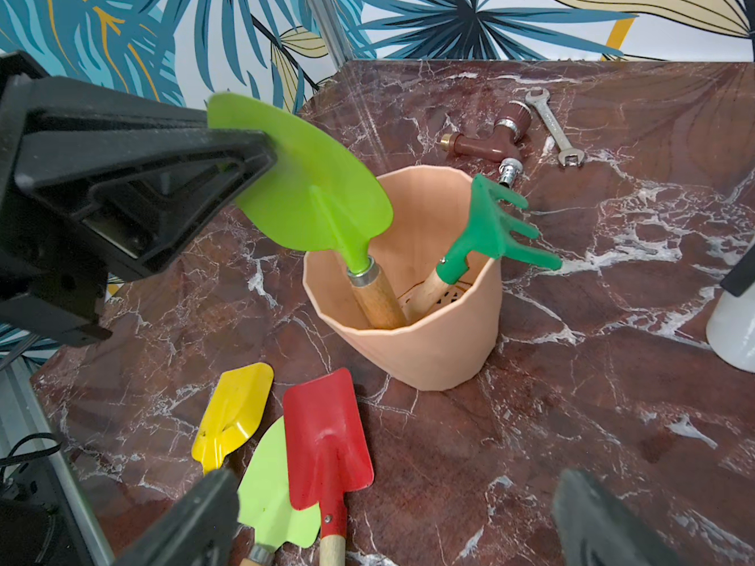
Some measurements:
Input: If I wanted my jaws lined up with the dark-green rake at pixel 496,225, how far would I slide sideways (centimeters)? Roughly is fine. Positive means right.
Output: +6
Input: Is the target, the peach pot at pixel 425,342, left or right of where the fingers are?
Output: right
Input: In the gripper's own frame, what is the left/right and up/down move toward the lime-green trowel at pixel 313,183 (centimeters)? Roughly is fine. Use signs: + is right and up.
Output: (-4, +4)
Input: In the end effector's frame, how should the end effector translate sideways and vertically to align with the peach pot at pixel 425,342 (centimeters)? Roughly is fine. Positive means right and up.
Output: (+2, -5)
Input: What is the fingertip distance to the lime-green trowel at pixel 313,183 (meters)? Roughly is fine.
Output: 0.13
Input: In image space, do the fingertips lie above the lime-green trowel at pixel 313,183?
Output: no
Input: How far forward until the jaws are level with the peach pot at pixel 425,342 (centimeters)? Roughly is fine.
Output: 13
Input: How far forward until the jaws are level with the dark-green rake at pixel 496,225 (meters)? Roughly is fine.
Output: 0.15
